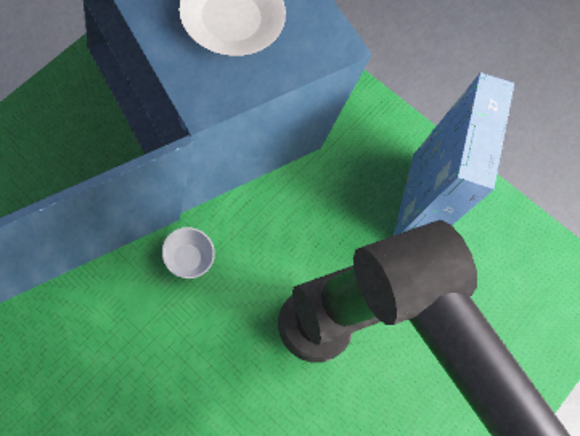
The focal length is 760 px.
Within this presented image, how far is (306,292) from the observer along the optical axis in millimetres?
1186

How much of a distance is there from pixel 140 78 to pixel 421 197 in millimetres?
520

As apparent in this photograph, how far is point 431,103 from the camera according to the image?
2.515 meters

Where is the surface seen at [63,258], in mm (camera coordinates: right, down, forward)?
(-376, 70, 1243)

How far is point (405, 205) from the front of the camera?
4.772 feet

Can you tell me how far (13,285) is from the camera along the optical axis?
4.046ft

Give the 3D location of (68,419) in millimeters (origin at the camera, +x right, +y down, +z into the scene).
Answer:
(-363, 332, 1244)

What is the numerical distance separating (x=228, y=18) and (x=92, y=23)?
0.378 metres

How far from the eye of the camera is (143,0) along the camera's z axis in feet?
3.793

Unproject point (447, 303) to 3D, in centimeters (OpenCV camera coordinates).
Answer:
(17.1, 9.3, 91.3)

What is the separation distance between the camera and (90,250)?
4.202 feet

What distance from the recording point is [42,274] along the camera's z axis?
1260mm

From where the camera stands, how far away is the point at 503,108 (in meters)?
1.237

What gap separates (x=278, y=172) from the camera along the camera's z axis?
1470 mm
